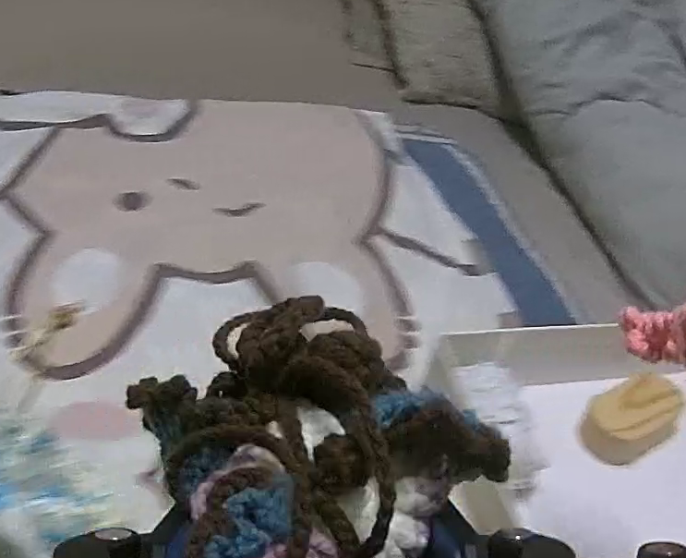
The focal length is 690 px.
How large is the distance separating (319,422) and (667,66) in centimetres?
75.3

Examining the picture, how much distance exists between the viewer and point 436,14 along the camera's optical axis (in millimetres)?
835

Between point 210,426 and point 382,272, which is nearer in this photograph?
point 210,426

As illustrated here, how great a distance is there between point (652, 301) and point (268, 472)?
549mm

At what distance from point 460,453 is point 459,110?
0.764 metres

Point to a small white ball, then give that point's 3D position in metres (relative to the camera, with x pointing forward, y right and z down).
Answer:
(487,391), at (0.377, 0.081, 0.062)

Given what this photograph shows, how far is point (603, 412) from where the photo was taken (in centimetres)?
40.6

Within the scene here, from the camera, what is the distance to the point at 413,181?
59.4cm

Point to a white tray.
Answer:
(640, 502)

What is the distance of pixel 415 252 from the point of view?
20.50 inches

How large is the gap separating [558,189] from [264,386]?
660 millimetres

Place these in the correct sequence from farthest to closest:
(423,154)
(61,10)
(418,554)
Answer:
(61,10) > (423,154) > (418,554)

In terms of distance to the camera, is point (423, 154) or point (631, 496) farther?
point (423, 154)

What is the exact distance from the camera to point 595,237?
0.663 metres

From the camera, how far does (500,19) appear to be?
775 millimetres

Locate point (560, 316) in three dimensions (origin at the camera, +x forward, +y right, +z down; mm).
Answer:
(520, 170, 27)

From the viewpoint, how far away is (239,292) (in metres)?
0.452

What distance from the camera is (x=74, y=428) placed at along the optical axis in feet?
1.118

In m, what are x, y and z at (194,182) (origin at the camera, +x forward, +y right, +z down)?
(0.542, -0.118, -0.078)
